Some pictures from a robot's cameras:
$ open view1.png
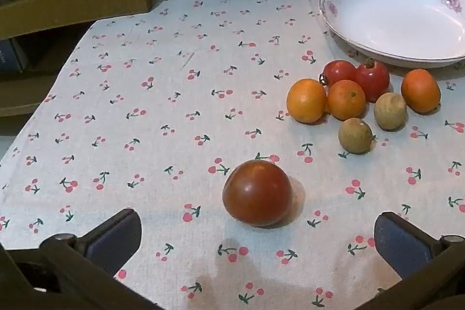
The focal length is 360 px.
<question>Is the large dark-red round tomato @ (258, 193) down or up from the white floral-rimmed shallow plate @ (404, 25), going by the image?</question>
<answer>Down</answer>
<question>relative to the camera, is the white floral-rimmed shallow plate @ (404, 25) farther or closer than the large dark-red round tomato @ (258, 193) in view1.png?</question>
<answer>Farther</answer>
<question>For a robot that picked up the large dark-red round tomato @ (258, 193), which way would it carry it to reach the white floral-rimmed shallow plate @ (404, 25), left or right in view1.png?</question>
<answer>Right</answer>
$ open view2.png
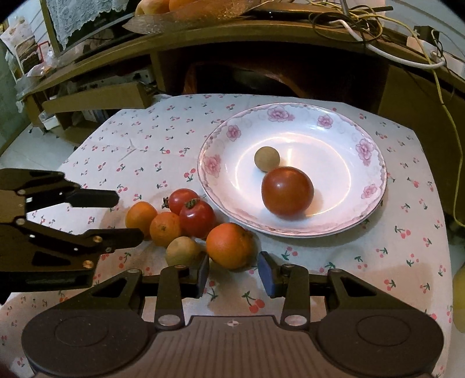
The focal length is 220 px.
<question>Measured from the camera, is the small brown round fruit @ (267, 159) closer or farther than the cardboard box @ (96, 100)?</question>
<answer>Closer</answer>
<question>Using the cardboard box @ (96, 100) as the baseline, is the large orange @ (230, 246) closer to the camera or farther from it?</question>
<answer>Closer</answer>
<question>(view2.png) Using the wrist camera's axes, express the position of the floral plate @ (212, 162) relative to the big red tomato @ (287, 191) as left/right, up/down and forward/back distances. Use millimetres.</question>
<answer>Left 63 mm / up 32 mm / forward 51 mm</answer>
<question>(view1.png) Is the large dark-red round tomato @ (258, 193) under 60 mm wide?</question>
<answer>Yes</answer>
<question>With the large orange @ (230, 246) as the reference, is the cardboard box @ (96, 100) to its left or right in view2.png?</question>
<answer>Left</answer>
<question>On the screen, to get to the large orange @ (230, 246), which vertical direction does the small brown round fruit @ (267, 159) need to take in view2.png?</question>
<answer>Down</answer>
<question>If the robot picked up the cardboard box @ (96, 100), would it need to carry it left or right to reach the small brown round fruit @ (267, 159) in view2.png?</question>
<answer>Right</answer>
